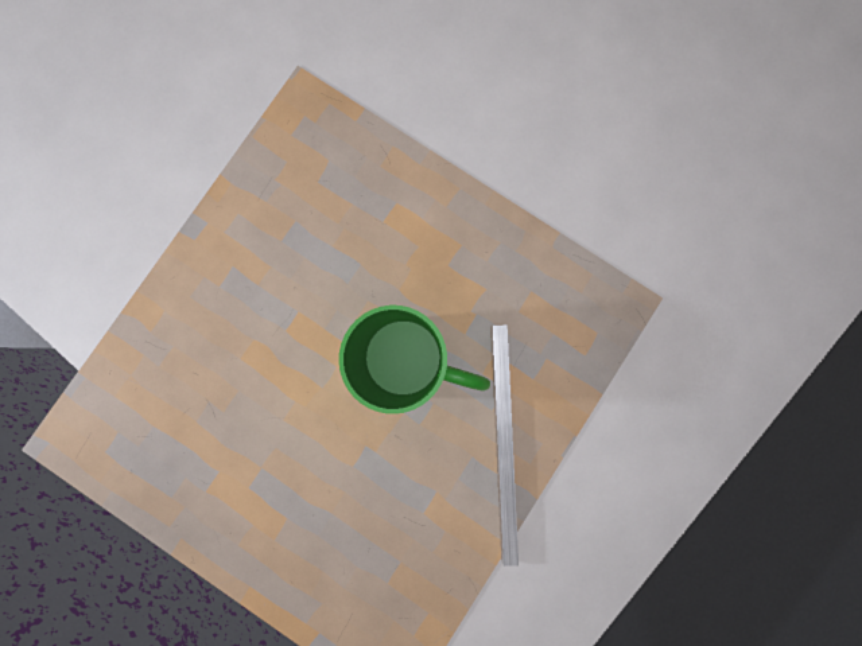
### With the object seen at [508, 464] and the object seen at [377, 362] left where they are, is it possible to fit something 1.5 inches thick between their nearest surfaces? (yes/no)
no

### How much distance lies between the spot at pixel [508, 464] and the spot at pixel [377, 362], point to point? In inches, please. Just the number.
5.6

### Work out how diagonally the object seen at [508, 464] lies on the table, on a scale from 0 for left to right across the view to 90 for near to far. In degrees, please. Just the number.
88

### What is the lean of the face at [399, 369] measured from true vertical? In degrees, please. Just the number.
90

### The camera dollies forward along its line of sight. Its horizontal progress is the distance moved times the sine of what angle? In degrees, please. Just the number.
4

